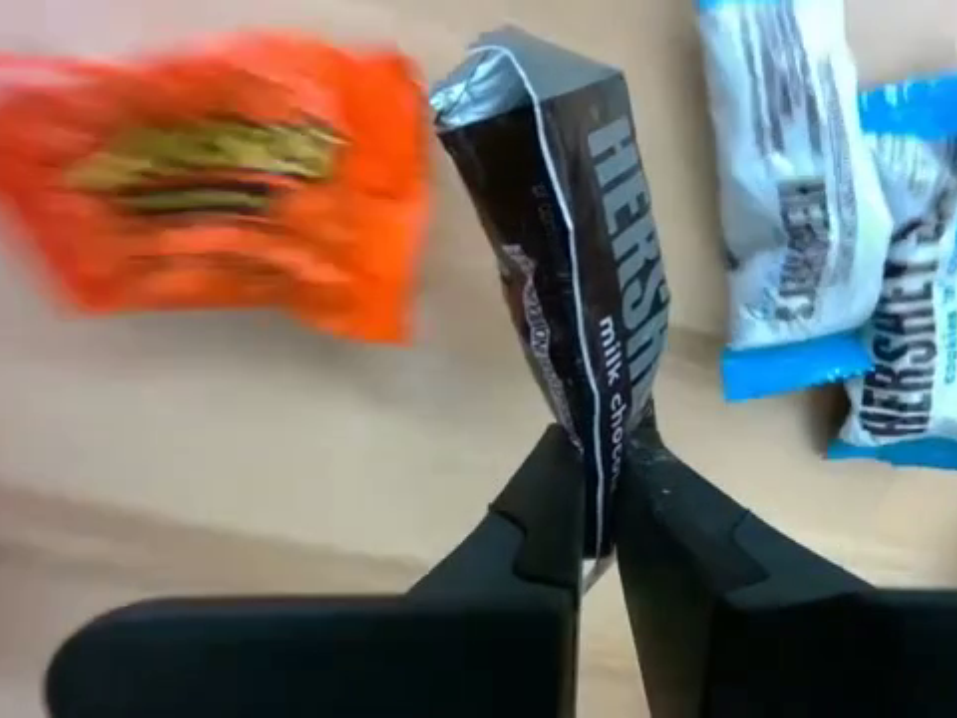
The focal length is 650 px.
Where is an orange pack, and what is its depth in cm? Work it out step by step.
Position in the image: (198, 180)
Opposite edges: (154, 310), (181, 50)
Apparent span = √((181 − 154)² + (310 − 50)²) = 261 px
True span ≈ 4.6 cm
Distance from the camera = focal length × true span ÷ apparent span = 650 × 4.6 ÷ 261 = 11.5 cm
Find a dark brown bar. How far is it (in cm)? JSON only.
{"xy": [577, 252], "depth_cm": 7.4}
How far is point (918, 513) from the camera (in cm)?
17.3
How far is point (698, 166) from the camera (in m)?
0.137
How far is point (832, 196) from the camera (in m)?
0.125
